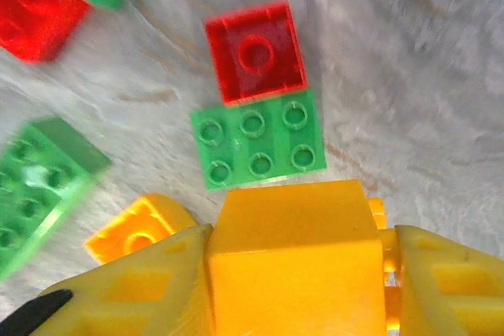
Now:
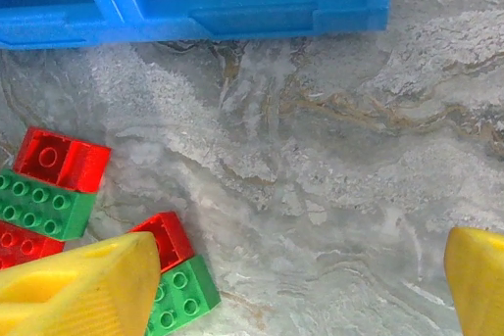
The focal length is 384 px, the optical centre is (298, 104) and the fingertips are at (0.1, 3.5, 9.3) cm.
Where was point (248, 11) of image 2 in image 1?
out of view
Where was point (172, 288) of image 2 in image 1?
[277, 123]
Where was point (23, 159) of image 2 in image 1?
out of view
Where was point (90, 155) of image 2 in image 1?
out of view
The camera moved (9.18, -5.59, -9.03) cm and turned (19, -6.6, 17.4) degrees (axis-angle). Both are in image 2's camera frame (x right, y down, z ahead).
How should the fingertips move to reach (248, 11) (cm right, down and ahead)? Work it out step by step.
Same point in image 1: out of view, so can't triangulate
Depth ≈ 21.7 cm
Right of the camera = (x − centre x) × depth ÷ focal length = (248 − 298) × 21.7 ÷ 384 = -2.8 cm
Down from the camera = (y − centre y) × depth ÷ focal length = (11 − 104) × 21.7 ÷ 384 = -5.3 cm
Offset = (right, down, depth) − fingertips = (-2.8, -5.3, 21.7) − (0.1, 3.5, 9.3) = (-2.9, -8.8, 12.4) cm
Would the fingertips close on that exact spot? no
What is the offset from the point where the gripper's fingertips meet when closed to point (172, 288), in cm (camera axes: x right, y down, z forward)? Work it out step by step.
Same point in image 1: (277, 123)
Lens distortion: small
With the camera's turn undone = (277, 123) rotated by (-19, 6.6, -17.4) degrees = (349, 255)
Shift in x = 349 − 172 = 177 px
Pixels from centre = 349 − 298 = 51 px
Depth = (focal length × move right − pixels from centre × move ahead) ÷ shift = (384 × 9.18 − 51 × (-9.03)) ÷ 177 = (3525.12 − (-460.53)) ÷ 177 = 3985.65 ÷ 177 = 22.5 cm
Right of the camera = (x − centre x) × depth ÷ focal length = (172 − 298) × 22.5 ÷ 384 = -7.4 cm
Down from the camera = (y − centre y) × depth ÷ focal length = (288 − 104) × 22.5 ÷ 384 = 10.8 cm
Offset = (right, down, depth) − fingertips = (-7.4, 10.8, 22.5) − (0.1, 3.5, 9.3) = (-7.5, 7.3, 13.2) cm
Would the fingertips close on that exact spot? no
